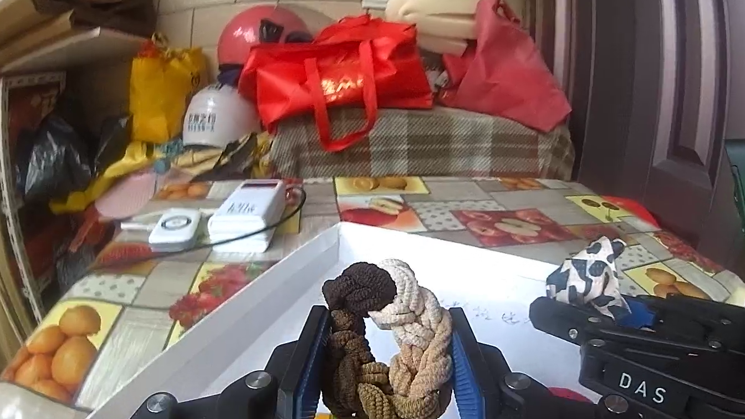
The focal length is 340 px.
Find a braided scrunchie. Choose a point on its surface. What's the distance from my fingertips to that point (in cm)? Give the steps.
Where the fingertips would meet: at (384, 325), depth ≈ 13.1 cm
Braided scrunchie: at (378, 400), depth ≈ 8.8 cm
Forward = object depth - fingertip depth = 8.8 - 13.1 = -4.3 cm
Right of the fingertips ≈ -0.1 cm
Down from the fingertips ≈ 1.1 cm
Total distance = √(forward² + right² + down²) = √((-4.3)² + (-0.1)² + 1.1²) = 4.4 cm
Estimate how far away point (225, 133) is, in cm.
71.9
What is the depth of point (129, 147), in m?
0.659
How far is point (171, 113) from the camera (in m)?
0.674
